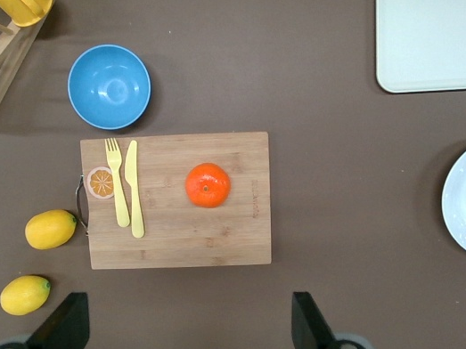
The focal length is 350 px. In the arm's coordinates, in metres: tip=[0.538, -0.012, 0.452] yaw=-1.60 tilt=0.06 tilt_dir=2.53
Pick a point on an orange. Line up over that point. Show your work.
Orange: pixel (207, 183)
Where the gripper would land: (215, 173)
Error right in the picture: about -0.013 m
Error up in the picture: about -0.015 m
Picture right, in the arm's axes = (cos(yaw), sin(yaw)) = (cos(-1.60), sin(-1.60)) = (-0.029, -1.000)
Picture up, in the arm's axes = (-sin(yaw), cos(yaw)) = (1.000, -0.029)
Move = error right * picture right + error up * picture up = -0.013 * (-0.029, -1.000) + (-0.015) * (1.000, -0.029) = (-0.015, 0.013) m
New position = tip + move = (0.538, -0.012) + (-0.015, 0.013) = (0.523, 0.001) m
Length of the move = sqrt((-0.015)^2 + 0.013^2) = 0.01985 m
Lined up already (within 0.02 m)? 0.01985 < 0.02, so yes
